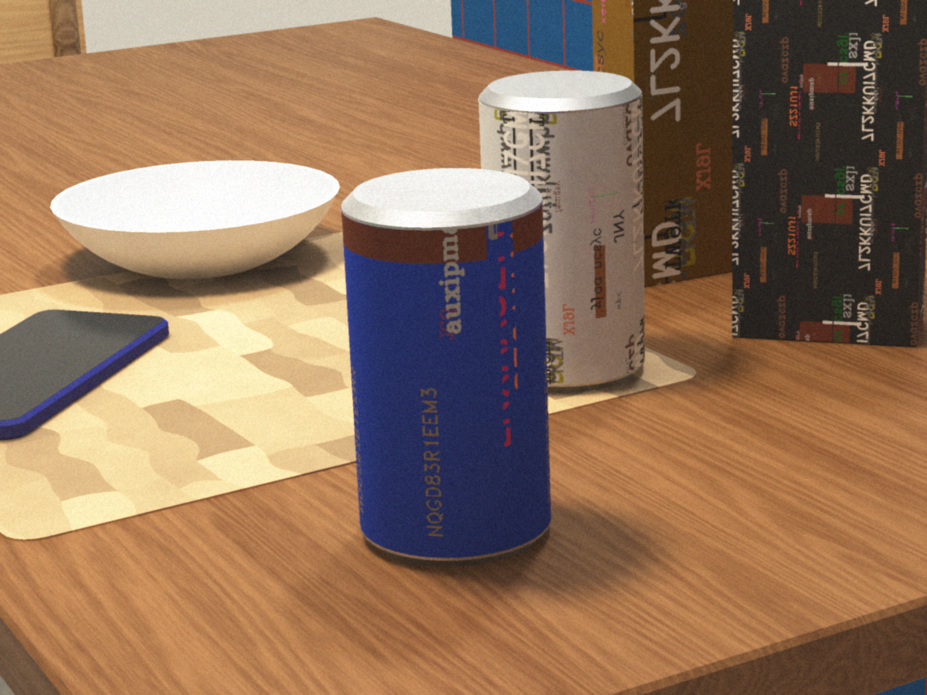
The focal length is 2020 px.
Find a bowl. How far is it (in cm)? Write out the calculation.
Location: (193, 208)
Opposite edges: (66, 229), (327, 211)
Size in pixels = √((327 - 66)² + (229 - 211)²) = 262 px
True size ≈ 12.8 cm
Depth = focal length · true size / size in pixels = 2020 · 12.8 / 262 = 98.7 cm
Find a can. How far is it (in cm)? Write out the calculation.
Location: (448, 364)
Opposite edges: (439, 168), (463, 565)
Size in pixels = √((463 - 439)² + (565 - 168)²) = 398 px
True size ≈ 13.3 cm
Depth = focal length · true size / size in pixels = 2020 · 13.3 / 398 = 67.5 cm
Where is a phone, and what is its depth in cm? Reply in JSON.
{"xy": [65, 361], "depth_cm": 86.4}
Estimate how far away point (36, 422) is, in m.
0.81
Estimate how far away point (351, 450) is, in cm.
77.3
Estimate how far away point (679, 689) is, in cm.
59.3
